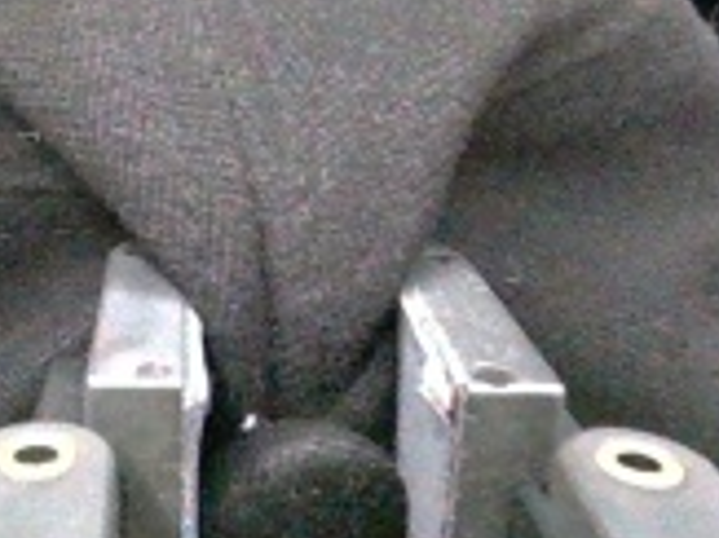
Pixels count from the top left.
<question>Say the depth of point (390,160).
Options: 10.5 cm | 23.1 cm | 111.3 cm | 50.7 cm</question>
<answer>10.5 cm</answer>
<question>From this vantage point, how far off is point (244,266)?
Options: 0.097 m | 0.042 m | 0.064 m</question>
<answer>0.097 m</answer>
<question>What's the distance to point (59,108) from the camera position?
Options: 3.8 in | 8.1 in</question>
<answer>3.8 in</answer>
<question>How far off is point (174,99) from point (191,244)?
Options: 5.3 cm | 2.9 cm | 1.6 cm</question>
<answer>1.6 cm</answer>
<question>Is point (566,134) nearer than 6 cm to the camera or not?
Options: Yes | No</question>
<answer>No</answer>
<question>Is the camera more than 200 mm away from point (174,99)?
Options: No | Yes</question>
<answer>No</answer>
